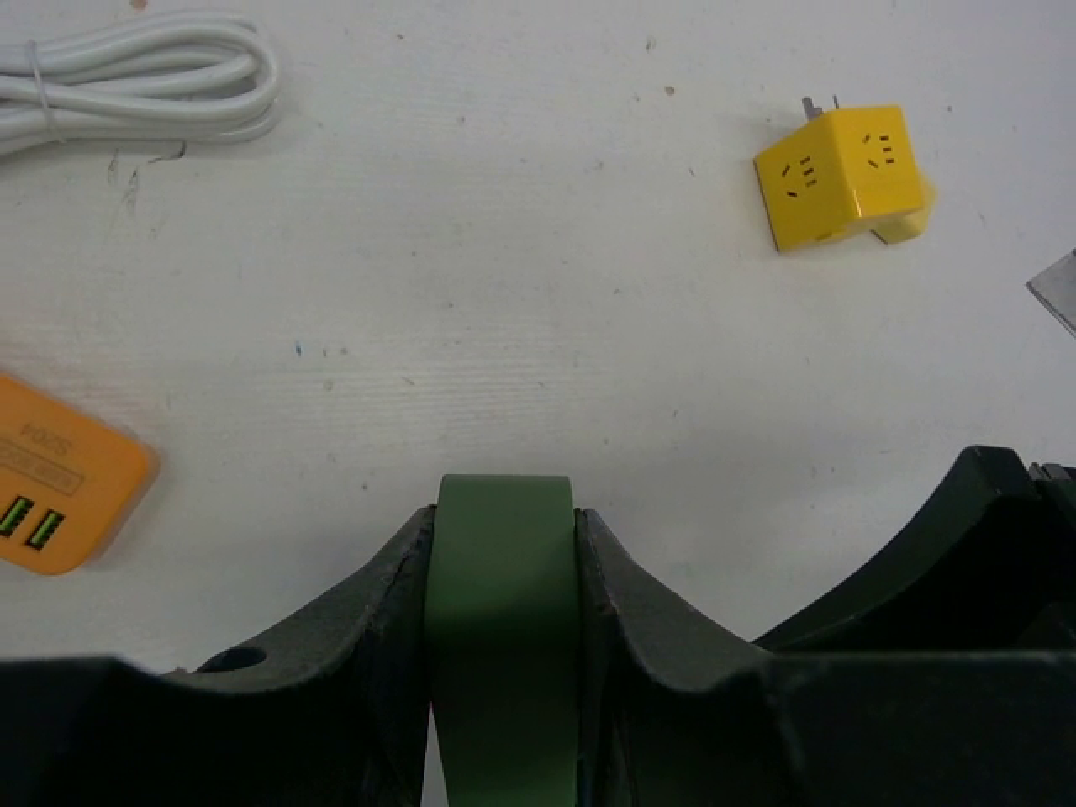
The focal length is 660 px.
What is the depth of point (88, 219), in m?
0.246
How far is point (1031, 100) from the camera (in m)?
0.514
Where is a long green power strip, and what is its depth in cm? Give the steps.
Pixel: (501, 589)
Endpoints: (427, 641), (577, 641)
Size in pixels = 577 - 427 = 150 px
True size ≈ 2.7 cm
Depth = focal length · true size / size in pixels = 660 · 2.7 / 150 = 11.9 cm
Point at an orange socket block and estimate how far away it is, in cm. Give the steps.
Pixel: (73, 474)
Endpoints: (10, 558), (81, 415)
Size in pixels = √((81 - 10)² + (558 - 415)²) = 160 px
True size ≈ 4.8 cm
Depth = focal length · true size / size in pixels = 660 · 4.8 / 160 = 19.8 cm
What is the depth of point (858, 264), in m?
0.414
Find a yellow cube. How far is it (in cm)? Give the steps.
Pixel: (838, 177)
Endpoints: (821, 115), (854, 232)
Size in pixels = √((854 - 821)² + (232 - 115)²) = 122 px
True size ≈ 6.2 cm
Depth = focal length · true size / size in pixels = 660 · 6.2 / 122 = 33.5 cm
